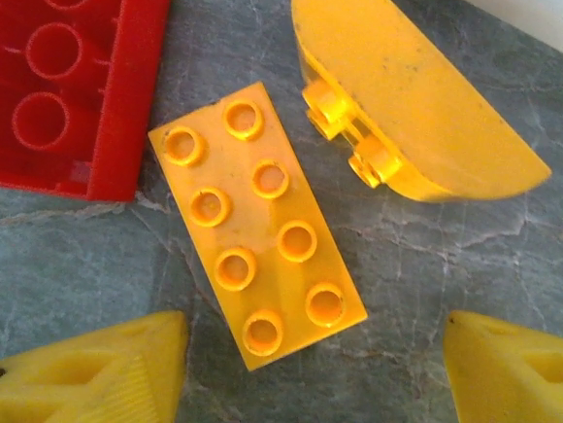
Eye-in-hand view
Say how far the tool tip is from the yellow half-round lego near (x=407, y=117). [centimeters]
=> 5.6
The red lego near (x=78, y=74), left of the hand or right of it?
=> left
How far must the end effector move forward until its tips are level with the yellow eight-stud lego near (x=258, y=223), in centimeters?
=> 1.0
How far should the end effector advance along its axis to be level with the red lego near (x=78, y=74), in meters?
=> 0.018
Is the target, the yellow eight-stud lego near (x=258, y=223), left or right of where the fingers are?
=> left
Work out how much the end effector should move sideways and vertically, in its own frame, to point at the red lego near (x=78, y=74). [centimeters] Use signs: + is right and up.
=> (-5.3, 5.8)
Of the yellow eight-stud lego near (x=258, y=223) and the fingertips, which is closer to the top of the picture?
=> the yellow eight-stud lego near (x=258, y=223)
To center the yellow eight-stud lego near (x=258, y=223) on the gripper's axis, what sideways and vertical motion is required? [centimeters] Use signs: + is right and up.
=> (-1.4, 2.4)
